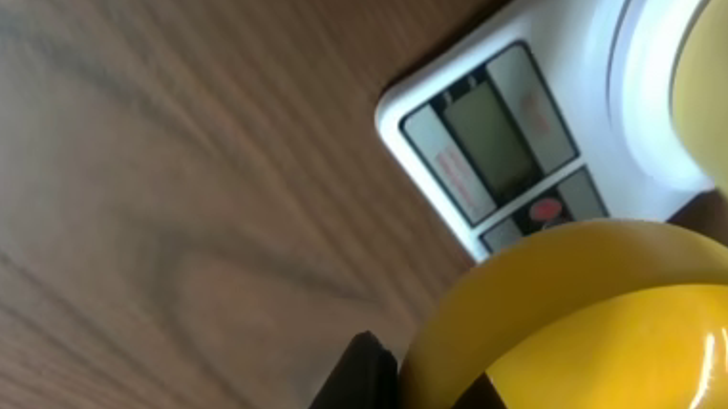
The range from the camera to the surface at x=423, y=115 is 22.1 centimeters.
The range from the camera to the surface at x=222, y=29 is 19.6 centimeters.
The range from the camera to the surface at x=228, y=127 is 21.5 centimeters.
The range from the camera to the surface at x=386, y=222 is 26.3 centimeters.
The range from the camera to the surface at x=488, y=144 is 23.7 centimeters.
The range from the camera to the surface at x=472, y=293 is 8.5 centimeters.
